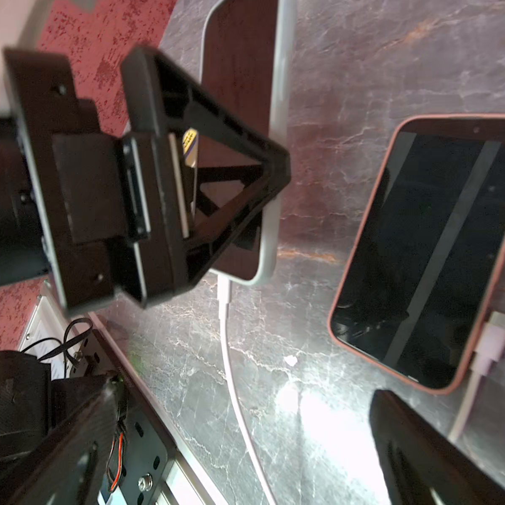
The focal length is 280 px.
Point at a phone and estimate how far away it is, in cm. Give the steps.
Position in the image: (460, 162)
Opposite edges: (387, 370), (478, 114)
Size in pixels = √((478 - 387)² + (370 - 114)²) = 272 px
Real size ≈ 15.3 cm
Depth = focal length · real size / size in pixels = 280 · 15.3 / 272 = 15.8 cm
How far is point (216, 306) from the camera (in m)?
0.264
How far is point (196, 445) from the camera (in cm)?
24.3
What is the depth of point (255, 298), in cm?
24.1
